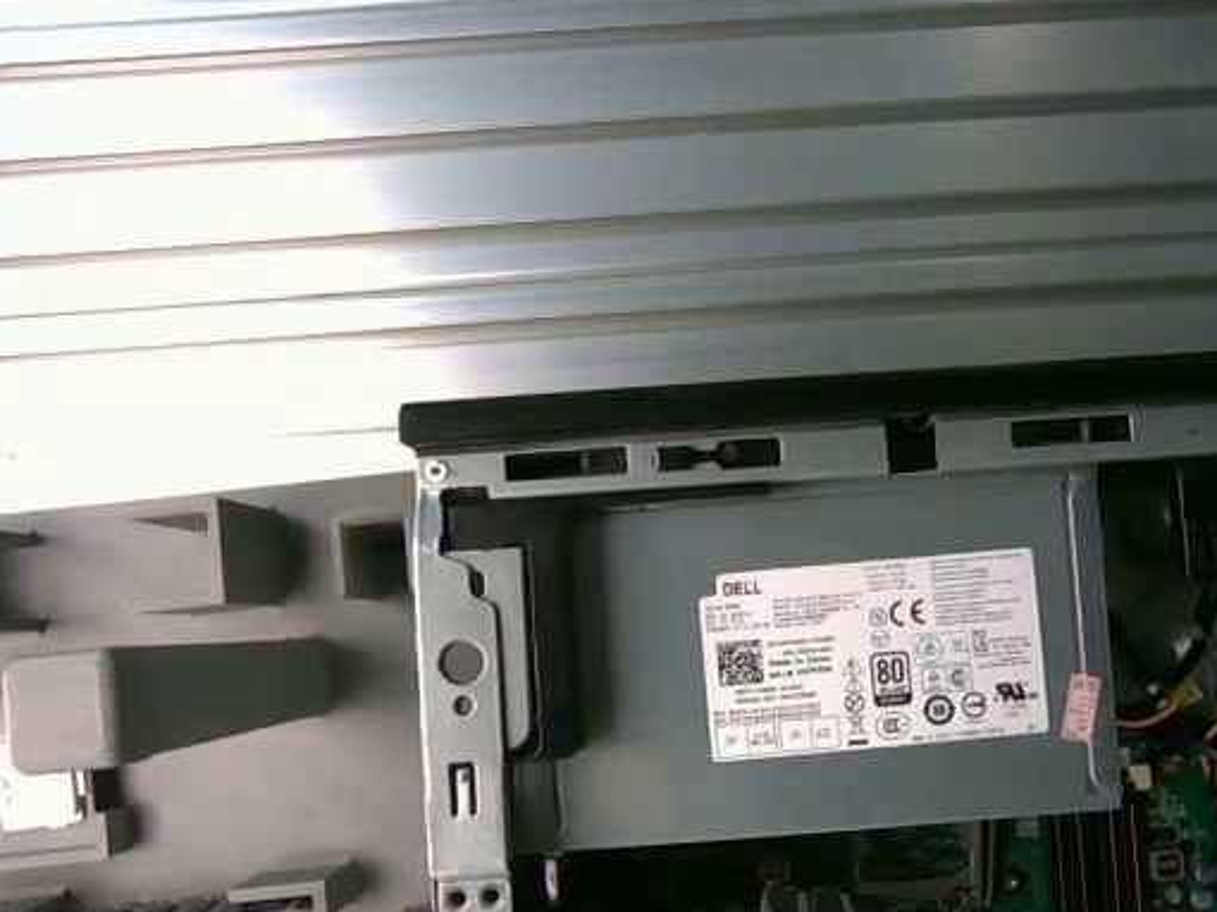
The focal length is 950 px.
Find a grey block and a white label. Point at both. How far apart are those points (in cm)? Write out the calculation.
Grey block: at (249, 569), depth ≈ 34.5 cm
White label: at (879, 652), depth ≈ 21.6 cm
Difference across the image ≈ 21.4 cm
Depth difference = 34.5 − 21.6 = 12.9 cm
Distance = √(difference across the image² + depth difference²) = √(21.4² + 12.9²) = 25.0 cm
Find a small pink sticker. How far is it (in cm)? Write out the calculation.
Location: (1082, 710)
Opposite edges: (1075, 742), (1087, 676)
Apparent size = √((1087 − 1075)² + (742 − 676)²) = 67 px
Actual size ≈ 1.5 cm
Depth = focal length × actual size ÷ apparent size = 950 × 1.5 ÷ 67 = 21.3 cm
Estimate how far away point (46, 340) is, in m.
0.38
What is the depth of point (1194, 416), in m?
0.21
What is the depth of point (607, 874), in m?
0.35
